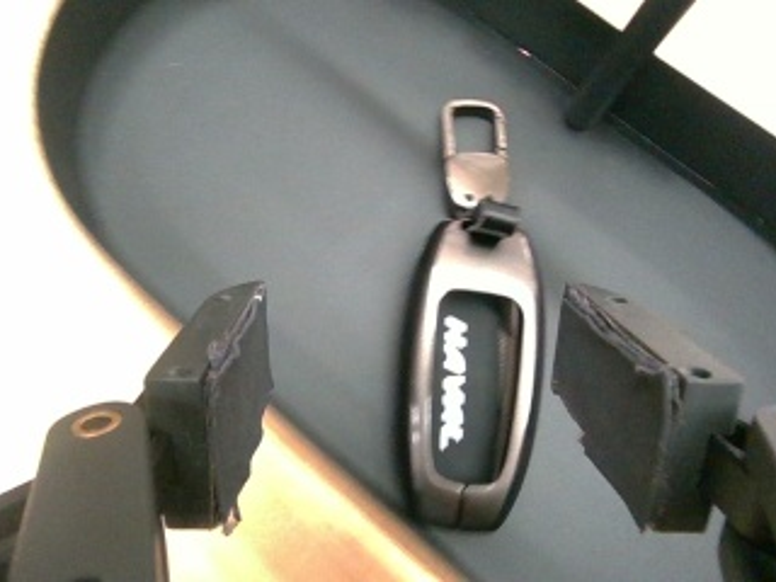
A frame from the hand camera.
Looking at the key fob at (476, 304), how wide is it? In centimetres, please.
Approx. 3.7 centimetres.
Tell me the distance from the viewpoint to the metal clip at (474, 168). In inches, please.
Approx. 7.1 inches.
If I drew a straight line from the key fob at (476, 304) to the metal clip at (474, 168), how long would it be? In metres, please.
Approx. 0.051 metres.
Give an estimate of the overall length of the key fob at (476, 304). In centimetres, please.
Approx. 8.2 centimetres.
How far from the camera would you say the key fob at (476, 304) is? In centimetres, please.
Approx. 15.7 centimetres.
